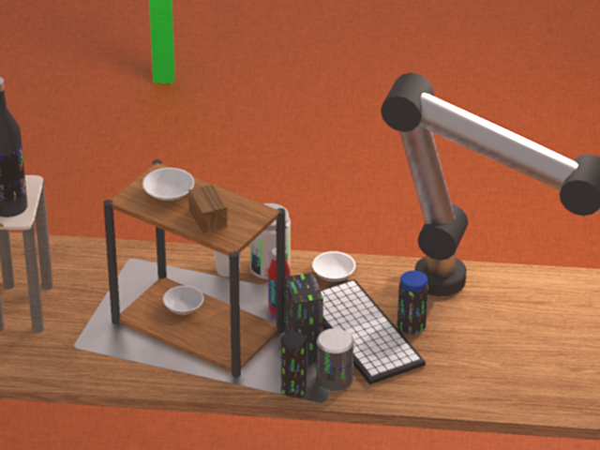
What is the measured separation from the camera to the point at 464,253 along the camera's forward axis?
571.6cm

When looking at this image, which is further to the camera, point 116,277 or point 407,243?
point 407,243

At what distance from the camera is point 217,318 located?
4169mm

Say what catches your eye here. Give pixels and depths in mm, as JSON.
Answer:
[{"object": "bowl", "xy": [168, 184], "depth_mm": 4032}]

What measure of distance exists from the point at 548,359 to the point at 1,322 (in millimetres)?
1133

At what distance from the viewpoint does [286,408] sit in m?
3.969

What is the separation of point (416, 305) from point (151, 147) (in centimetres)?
218.4

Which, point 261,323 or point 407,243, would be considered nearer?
point 261,323

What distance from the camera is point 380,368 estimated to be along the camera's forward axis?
403.7 cm

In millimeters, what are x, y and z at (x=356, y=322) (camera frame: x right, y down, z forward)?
(118, 202, 4153)

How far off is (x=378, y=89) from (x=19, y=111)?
3.747 ft

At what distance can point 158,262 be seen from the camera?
167.22 inches

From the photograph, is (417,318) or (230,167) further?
(230,167)

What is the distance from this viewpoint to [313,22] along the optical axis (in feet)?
22.034

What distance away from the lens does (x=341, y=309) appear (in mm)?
4186

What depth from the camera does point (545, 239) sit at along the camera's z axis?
5770 mm

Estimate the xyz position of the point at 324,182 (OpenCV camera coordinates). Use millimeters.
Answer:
(75, -128, 5988)

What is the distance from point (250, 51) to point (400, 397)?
108.58 inches
